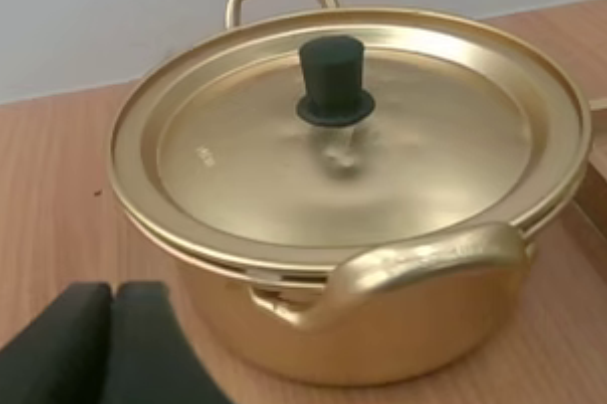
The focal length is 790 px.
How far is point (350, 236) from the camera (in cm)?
23.7
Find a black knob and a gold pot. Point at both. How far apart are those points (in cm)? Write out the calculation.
Black knob: pixel (334, 103), depth ≈ 27.6 cm
Gold pot: pixel (346, 173), depth ≈ 25.7 cm
Gap in the image plane ≈ 2.4 cm
Depth gap = 27.6 - 25.7 = 1.9 cm
Total distance = √(gap in the image plane² + depth gap²) = √(2.4² + 1.9²) = 3.1 cm
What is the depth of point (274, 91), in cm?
31.0
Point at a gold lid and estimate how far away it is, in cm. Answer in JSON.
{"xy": [477, 129], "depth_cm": 27.1}
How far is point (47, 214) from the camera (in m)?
0.39
